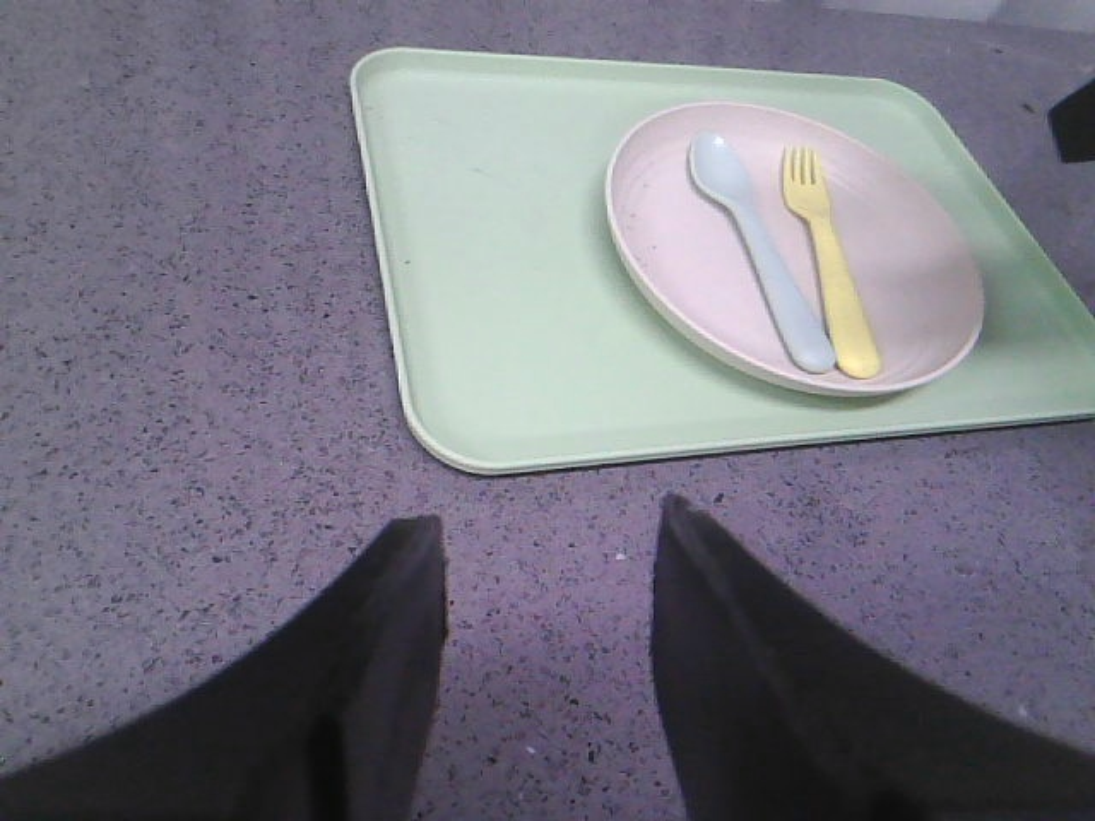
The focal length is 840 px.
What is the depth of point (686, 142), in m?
0.467
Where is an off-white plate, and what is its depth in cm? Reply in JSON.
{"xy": [911, 260], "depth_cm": 45.2}
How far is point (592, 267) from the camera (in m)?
0.410
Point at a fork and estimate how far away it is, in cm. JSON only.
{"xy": [804, 175], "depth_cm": 47.7}
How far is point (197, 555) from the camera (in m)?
0.287
